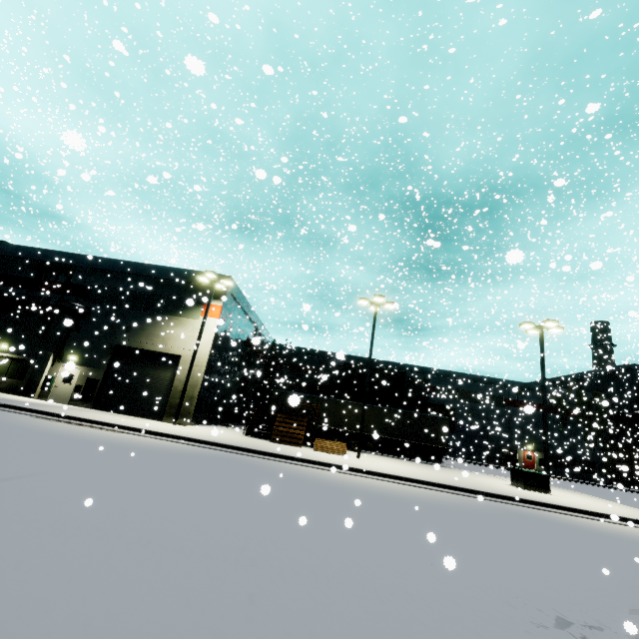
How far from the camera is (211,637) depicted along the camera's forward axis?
9.52 feet

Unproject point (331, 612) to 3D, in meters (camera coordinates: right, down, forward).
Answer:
(0.14, 3.29, 3.59)

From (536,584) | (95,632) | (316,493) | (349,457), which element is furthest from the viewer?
(349,457)

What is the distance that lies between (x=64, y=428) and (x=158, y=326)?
1108cm

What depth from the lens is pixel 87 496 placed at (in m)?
5.89

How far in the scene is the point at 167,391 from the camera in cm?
2214

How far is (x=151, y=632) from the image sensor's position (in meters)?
2.83

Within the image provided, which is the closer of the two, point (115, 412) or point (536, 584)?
point (536, 584)

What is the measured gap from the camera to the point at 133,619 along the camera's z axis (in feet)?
9.70

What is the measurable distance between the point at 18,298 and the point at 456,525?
2977cm

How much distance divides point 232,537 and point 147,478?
149 inches

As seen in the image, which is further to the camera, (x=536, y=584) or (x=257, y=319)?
(x=257, y=319)

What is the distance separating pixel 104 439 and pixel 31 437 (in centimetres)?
229

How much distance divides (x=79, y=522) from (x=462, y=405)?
146 feet

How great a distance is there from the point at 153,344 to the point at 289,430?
11631 millimetres

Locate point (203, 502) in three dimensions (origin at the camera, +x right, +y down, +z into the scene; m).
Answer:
(-2.43, 3.83, 6.68)

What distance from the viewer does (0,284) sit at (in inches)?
947

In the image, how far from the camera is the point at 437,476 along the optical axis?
53.9ft

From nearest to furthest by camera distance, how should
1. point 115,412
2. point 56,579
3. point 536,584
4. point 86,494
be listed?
point 56,579 < point 536,584 < point 86,494 < point 115,412

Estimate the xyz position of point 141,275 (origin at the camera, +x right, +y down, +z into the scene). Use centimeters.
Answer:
(-1358, -339, 2434)

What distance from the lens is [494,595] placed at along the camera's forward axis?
473 centimetres

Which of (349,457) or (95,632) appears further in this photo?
(349,457)

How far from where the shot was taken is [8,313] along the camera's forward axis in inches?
940
